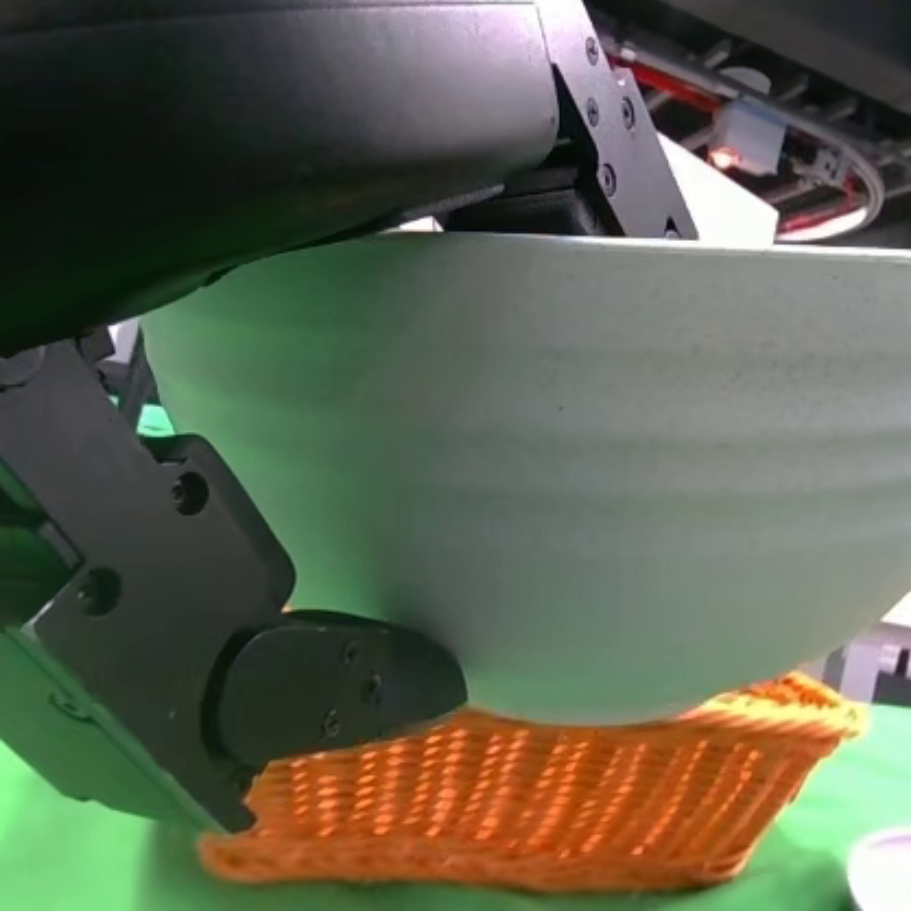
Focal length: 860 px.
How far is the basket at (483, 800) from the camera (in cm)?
32.8
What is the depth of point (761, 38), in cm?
422.9
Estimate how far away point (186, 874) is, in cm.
29.7
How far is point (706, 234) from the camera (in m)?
2.506
